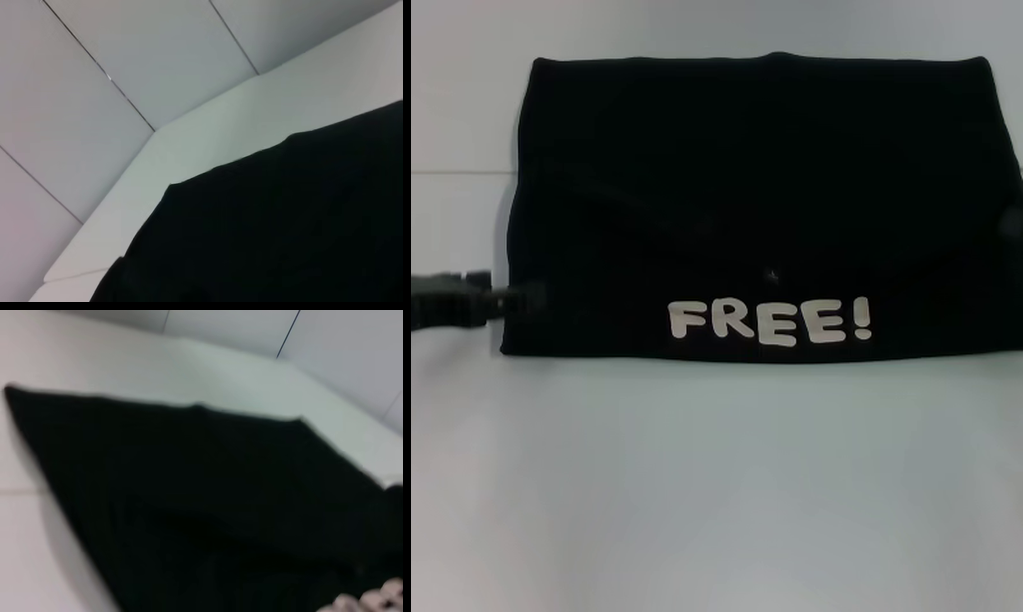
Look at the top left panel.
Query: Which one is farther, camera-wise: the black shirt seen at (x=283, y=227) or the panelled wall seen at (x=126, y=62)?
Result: the panelled wall
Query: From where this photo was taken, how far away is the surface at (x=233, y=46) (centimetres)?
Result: Maybe 100.7 cm.
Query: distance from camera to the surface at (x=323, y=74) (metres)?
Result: Its depth is about 0.751 m.
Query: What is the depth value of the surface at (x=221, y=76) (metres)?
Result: Depth: 1.073 m.
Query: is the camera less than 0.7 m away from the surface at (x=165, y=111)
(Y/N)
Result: N
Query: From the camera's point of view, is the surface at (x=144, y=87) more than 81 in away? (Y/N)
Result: N
